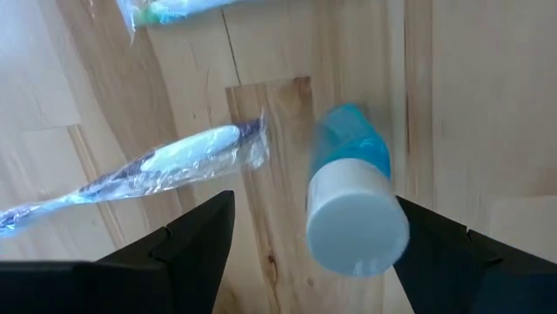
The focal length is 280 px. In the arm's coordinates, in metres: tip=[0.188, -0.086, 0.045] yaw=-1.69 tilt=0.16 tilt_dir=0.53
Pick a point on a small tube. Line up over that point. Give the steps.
Small tube: pixel (355, 210)
Where the gripper would land: (307, 173)
Gap right in the picture ~ 0.011 m
Gap up in the picture ~ 0.018 m (measured parallel to the ground, though from here the point appears below the landing spot)
Picture right, in the arm's axes = (cos(yaw), sin(yaw)) = (cos(-1.69), sin(-1.69)) = (-0.119, -0.993)
Picture up, in the arm's axes = (-sin(yaw), cos(yaw)) = (0.993, -0.119)
Move = gap right * picture right + gap up * picture up = 0.011 * (-0.119, -0.993) + 0.018 * (0.993, -0.119) = (0.017, -0.013) m
Target = tip + move = (0.188, -0.086) + (0.017, -0.013) = (0.205, -0.099) m
Length of the move = sqrt(0.017**2 + (-0.013)**2) = 0.021 m
Lined up to begin with (within 0.02 m)? 0.021 >= 0.02, so no
